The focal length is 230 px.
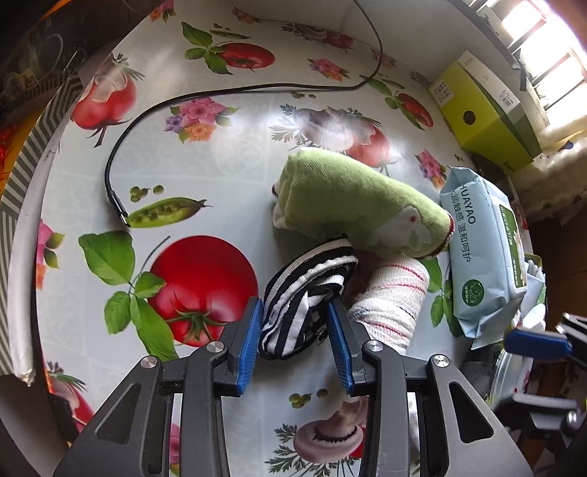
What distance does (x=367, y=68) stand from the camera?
0.809 feet

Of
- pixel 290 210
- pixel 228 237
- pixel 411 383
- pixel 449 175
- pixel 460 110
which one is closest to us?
pixel 411 383

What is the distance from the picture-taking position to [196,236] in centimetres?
12.9

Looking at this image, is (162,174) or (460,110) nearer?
(162,174)

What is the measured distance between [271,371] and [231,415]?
0.041 meters

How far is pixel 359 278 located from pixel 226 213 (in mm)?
100

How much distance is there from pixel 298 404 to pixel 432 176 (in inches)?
9.98

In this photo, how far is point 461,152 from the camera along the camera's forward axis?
0.858ft

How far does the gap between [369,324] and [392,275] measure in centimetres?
3.3

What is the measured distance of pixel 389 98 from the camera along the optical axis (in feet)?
0.766

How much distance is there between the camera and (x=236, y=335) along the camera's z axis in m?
0.088

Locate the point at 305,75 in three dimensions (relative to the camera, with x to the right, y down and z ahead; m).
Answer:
(0.015, -0.189, 0.197)

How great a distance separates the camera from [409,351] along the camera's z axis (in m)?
0.149

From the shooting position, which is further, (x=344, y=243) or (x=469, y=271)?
(x=469, y=271)

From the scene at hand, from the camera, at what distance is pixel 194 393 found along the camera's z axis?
5.4 centimetres

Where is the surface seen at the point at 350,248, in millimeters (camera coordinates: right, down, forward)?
(32, 1, 121)

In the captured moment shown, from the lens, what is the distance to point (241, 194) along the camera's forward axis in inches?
5.66

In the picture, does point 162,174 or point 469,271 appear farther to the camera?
point 469,271

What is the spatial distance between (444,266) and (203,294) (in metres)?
0.208

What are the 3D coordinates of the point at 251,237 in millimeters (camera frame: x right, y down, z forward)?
(-25, -5, 139)

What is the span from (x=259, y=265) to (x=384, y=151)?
162 millimetres

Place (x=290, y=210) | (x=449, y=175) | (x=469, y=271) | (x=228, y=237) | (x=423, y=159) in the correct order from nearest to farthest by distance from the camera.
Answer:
(x=290, y=210)
(x=228, y=237)
(x=469, y=271)
(x=449, y=175)
(x=423, y=159)

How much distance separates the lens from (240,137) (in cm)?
15.4
